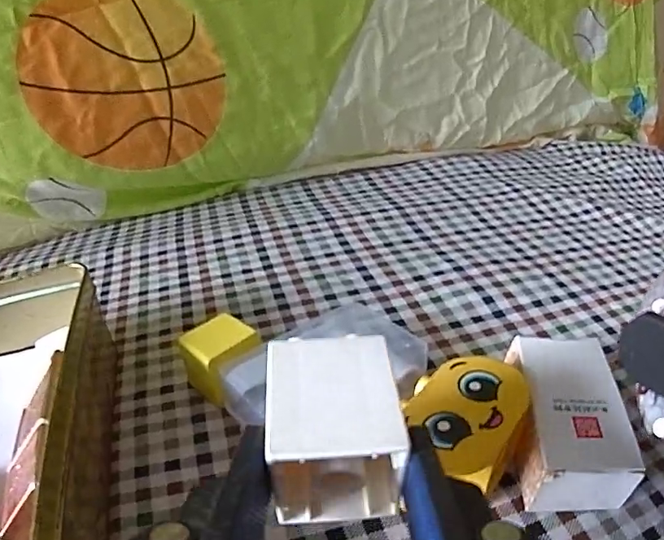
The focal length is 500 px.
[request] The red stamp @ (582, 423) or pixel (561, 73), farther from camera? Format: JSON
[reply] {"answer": "pixel (561, 73)"}
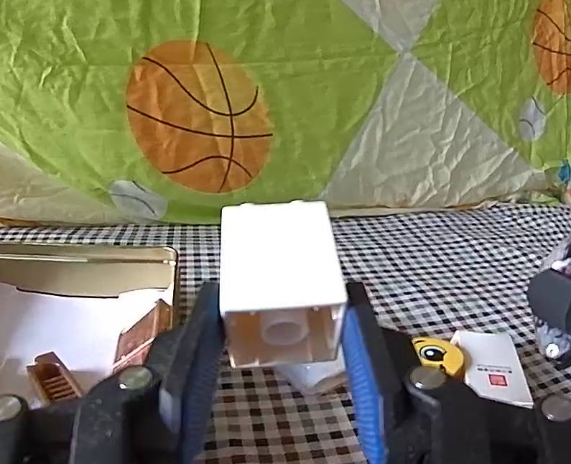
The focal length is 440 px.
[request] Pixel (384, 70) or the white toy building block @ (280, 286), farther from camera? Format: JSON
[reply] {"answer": "pixel (384, 70)"}
